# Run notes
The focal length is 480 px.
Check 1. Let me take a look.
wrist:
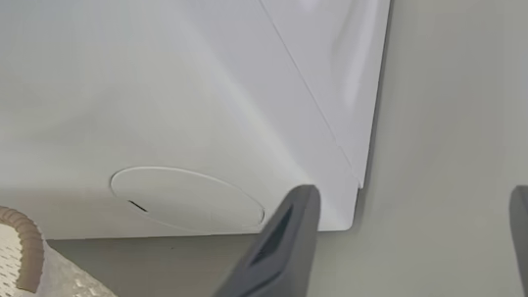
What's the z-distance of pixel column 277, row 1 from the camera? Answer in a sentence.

From the lens, pixel column 277, row 1 is about 29.3 cm away.

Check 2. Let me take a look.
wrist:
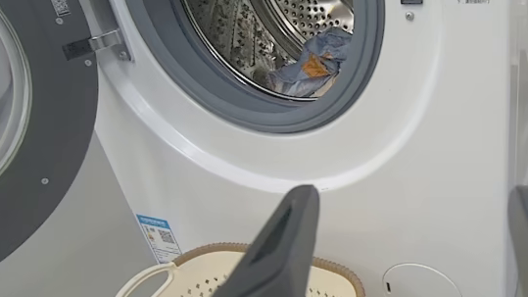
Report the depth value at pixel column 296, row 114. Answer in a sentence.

From where the picture was taken, pixel column 296, row 114 is about 55.6 cm away.

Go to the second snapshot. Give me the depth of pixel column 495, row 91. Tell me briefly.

Pixel column 495, row 91 sits 39.5 cm from the camera.

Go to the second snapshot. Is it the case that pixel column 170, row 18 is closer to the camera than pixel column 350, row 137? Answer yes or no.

no

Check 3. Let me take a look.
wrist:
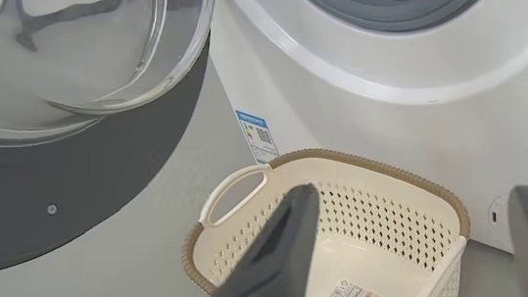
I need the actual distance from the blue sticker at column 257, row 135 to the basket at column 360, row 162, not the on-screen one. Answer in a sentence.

As the crow flies, the blue sticker at column 257, row 135 to the basket at column 360, row 162 is 23.0 cm.

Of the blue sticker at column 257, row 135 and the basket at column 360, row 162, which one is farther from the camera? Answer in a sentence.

Checking the basket at column 360, row 162 against the blue sticker at column 257, row 135, the farther from the camera turns out to be the blue sticker.

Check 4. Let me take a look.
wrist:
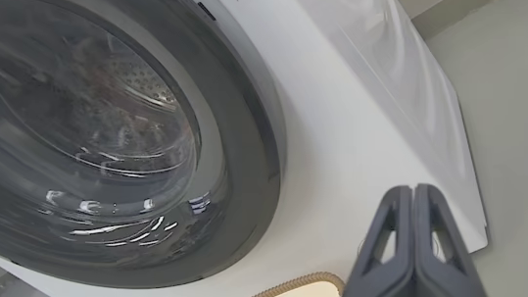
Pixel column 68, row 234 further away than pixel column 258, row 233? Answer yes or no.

yes

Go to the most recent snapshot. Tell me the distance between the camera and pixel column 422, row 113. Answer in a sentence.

The distance between the lens and pixel column 422, row 113 is 58.0 cm.

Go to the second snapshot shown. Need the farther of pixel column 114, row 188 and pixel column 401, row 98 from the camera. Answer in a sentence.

Comparing pixel column 114, row 188 with pixel column 401, row 98, the object at greater depth is pixel column 114, row 188.

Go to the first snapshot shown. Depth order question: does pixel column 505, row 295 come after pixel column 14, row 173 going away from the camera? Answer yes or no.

no

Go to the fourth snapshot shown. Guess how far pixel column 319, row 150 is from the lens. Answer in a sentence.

From where the picture was taken, pixel column 319, row 150 is about 52.4 cm away.

